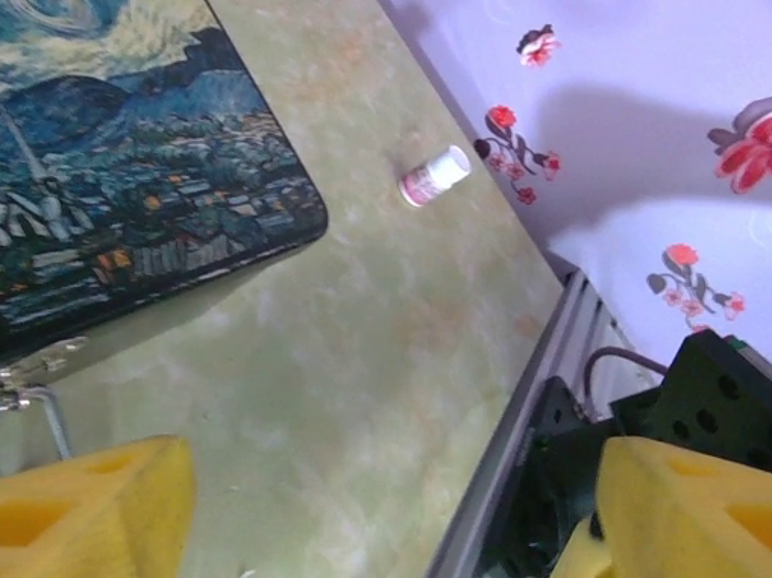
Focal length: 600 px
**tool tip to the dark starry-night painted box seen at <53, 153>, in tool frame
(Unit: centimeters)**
The move is 9.3 centimeters to the left, 1.5 centimeters up and 8.1 centimeters forward.

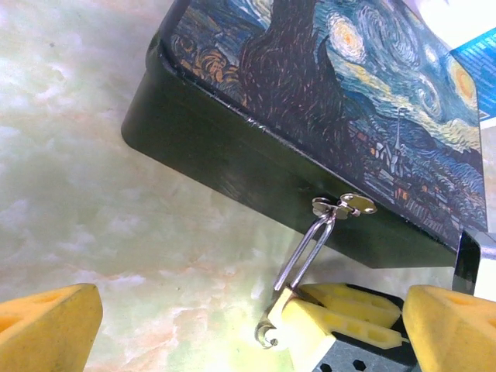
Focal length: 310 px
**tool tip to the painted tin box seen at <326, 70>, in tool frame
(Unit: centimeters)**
The move is 3.8 centimeters to the right, 4.8 centimeters up and 10.1 centimeters forward.

